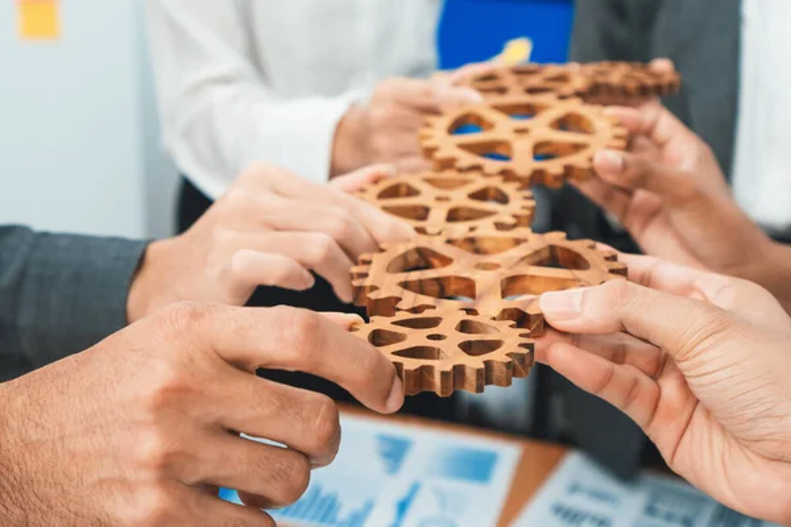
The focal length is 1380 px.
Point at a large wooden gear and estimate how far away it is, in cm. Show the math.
Pixel: (479, 274)
Opposite edges: (352, 282), (624, 266)
Span in the image = √((624 − 352)² + (282 − 266)²) = 272 px
True span ≈ 10.3 cm
Distance = focal length × true span / span in the image = 1380 × 10.3 / 272 = 52.3 cm
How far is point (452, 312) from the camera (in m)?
0.492
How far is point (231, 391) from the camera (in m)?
0.435
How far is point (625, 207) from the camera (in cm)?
68.9
